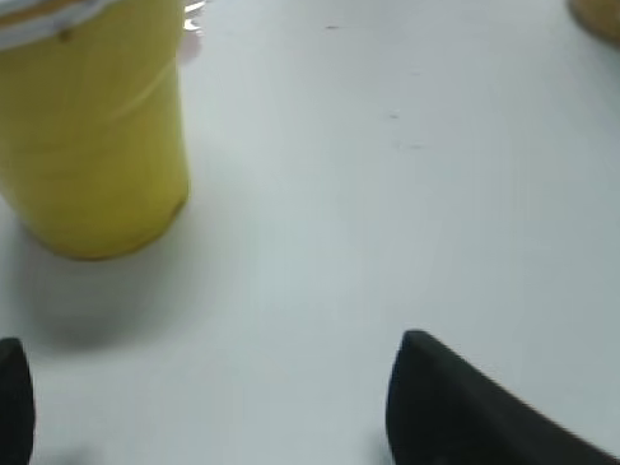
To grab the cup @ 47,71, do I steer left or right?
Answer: left
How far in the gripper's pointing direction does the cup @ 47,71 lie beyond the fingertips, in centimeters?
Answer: approx. 1.1 cm
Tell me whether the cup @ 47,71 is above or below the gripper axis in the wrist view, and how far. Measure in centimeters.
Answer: up by 5.8 cm
